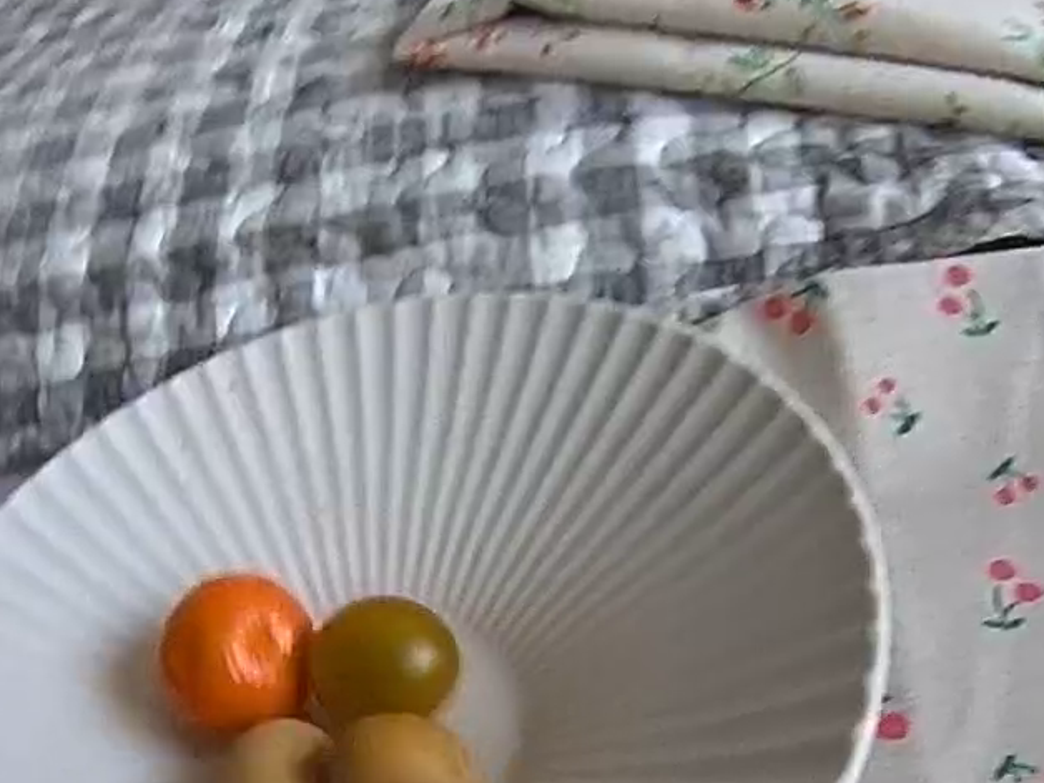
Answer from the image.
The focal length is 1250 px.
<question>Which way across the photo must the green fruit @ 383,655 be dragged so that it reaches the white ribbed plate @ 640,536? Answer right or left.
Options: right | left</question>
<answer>right</answer>
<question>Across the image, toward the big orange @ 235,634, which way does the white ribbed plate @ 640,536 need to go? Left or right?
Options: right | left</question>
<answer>left</answer>
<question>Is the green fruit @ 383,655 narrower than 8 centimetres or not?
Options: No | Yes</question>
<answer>Yes</answer>
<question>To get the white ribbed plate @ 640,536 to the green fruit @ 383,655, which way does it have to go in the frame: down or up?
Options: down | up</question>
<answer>down</answer>
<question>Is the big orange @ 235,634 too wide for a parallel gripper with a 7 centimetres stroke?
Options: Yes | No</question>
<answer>No</answer>
